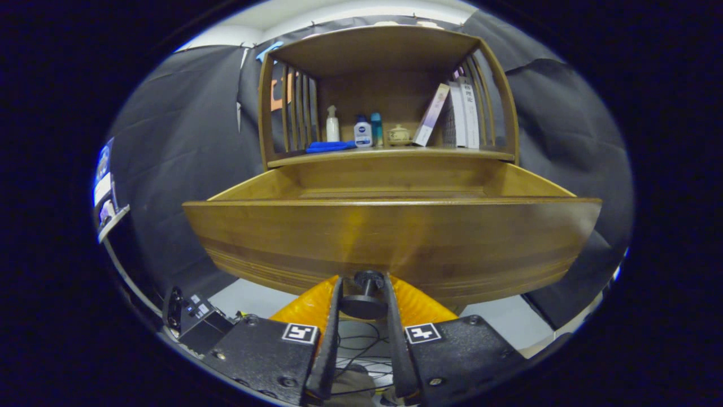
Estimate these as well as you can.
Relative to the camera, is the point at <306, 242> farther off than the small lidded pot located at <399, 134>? no
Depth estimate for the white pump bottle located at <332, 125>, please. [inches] Maybe 23.2 inches.
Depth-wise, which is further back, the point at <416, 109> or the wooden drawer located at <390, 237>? The point at <416, 109> is further.
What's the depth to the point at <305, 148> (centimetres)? Roughly 54.4 centimetres.
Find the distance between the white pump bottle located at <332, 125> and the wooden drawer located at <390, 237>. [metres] My estimate is 0.594 metres.
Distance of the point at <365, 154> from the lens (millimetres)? 325 millimetres from the camera.
